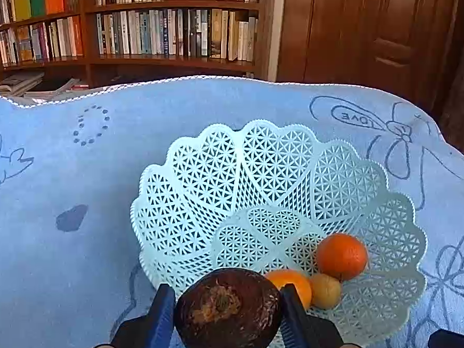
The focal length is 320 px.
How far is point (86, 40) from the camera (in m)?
1.253
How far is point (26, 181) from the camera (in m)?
0.309
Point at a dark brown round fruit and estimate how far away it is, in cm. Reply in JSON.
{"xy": [228, 318], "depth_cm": 10.9}
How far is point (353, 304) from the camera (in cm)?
21.1
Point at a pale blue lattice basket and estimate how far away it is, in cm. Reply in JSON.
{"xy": [218, 164], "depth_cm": 28.3}
